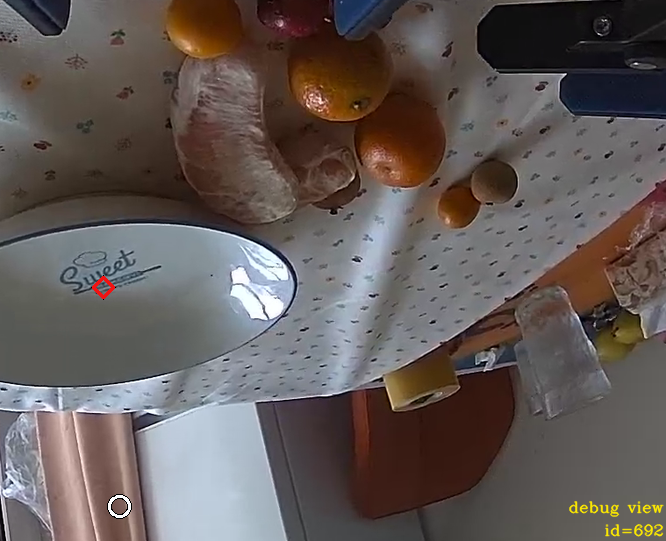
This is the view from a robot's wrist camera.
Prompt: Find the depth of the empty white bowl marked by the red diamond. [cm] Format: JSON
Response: {"result_cm": 36.4}

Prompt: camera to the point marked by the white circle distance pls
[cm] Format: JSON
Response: {"result_cm": 126.0}

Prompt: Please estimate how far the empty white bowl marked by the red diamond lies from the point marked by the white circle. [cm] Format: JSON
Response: {"result_cm": 106.4}

